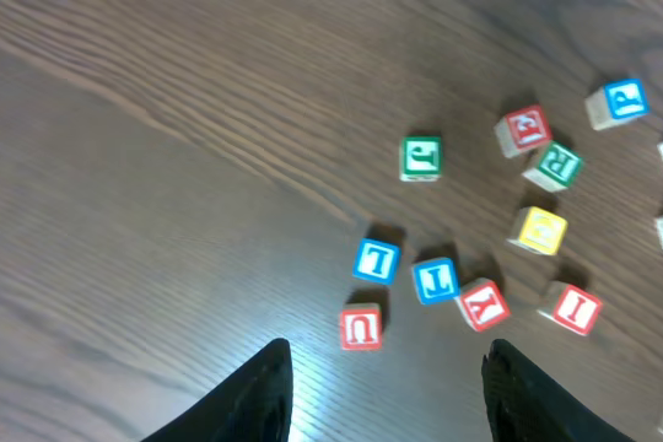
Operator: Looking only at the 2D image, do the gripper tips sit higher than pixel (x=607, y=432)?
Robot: Yes.
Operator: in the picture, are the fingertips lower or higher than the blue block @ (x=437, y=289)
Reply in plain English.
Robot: The fingertips are lower in the picture.
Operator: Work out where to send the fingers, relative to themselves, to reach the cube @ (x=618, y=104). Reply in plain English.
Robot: 18.8cm to the right, 1.7cm up and 25.7cm forward in the hand's frame.
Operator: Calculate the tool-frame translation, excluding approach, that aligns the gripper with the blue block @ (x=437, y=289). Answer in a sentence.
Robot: The in-plane displacement from the gripper axis to the blue block @ (x=437, y=289) amounts to 4.1cm to the right and 11.0cm down.
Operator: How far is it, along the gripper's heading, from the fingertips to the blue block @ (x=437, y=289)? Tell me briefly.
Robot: 18.3cm.
